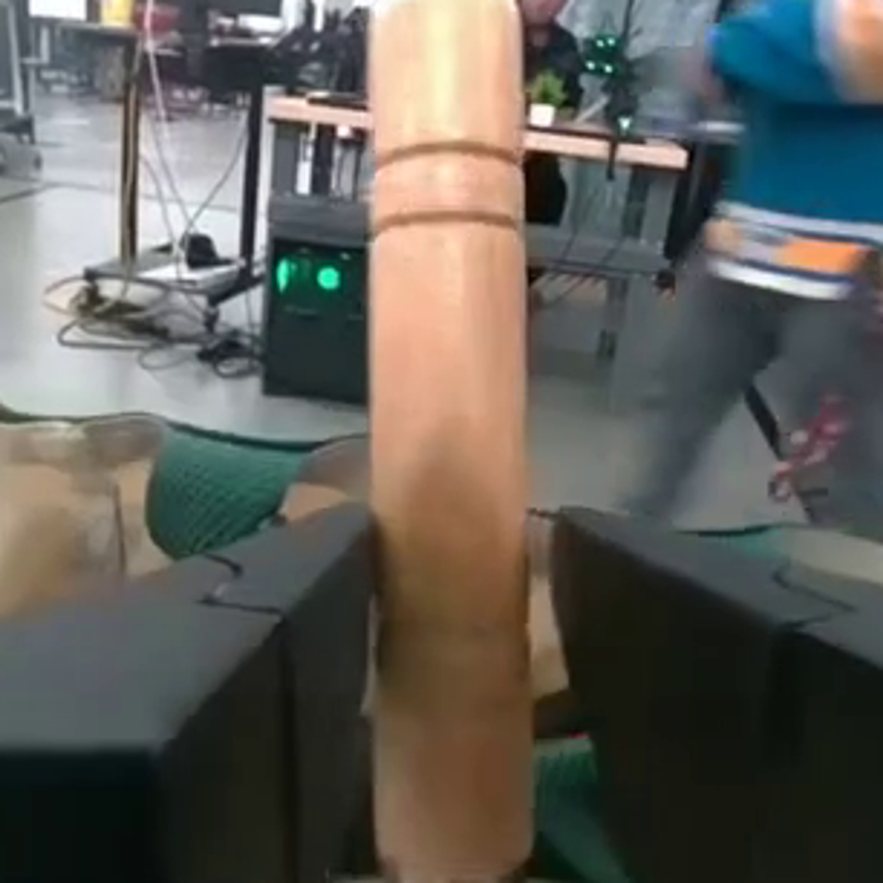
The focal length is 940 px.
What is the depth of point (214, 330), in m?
3.339
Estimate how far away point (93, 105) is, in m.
6.073
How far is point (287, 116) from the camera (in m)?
2.885
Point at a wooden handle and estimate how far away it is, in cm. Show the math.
Position in the image: (448, 295)
Edges: (373, 433), (523, 432)
Size in pixels = √((523 − 373)² + (433 − 432)²) = 150 px
Physical size ≈ 1.6 cm
Distance from the camera = focal length × physical size / size in pixels = 940 × 1.6 / 150 = 10.0 cm
